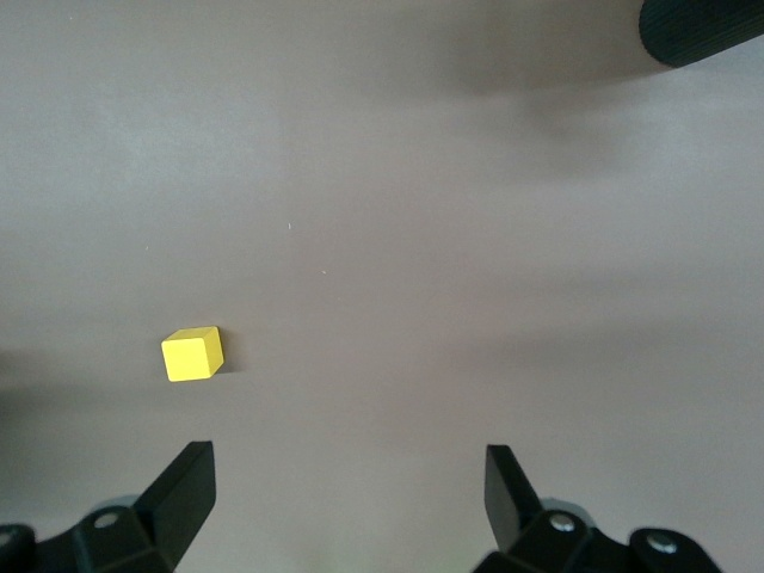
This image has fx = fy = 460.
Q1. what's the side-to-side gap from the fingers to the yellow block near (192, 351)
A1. left 202 millimetres

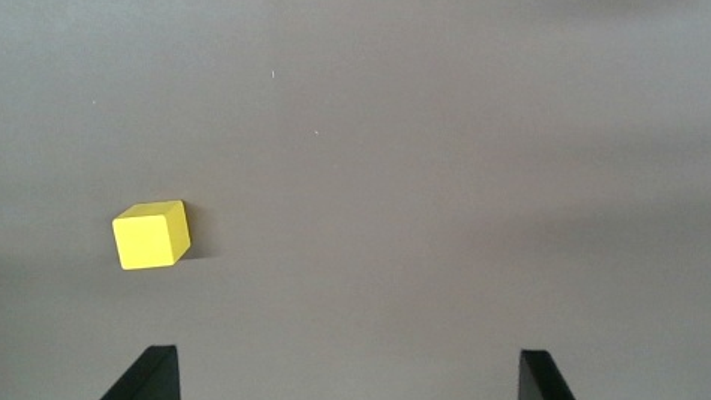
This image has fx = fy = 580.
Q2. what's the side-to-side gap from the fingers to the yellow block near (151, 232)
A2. left 202 millimetres

